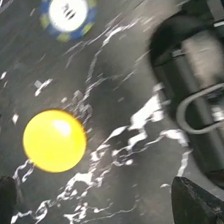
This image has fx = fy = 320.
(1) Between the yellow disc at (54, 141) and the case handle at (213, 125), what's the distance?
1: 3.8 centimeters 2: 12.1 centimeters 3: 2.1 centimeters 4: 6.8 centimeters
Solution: 2
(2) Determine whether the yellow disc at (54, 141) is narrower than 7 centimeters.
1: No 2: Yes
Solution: 2
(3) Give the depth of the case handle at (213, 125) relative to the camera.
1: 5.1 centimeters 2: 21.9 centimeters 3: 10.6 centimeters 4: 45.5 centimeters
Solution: 2
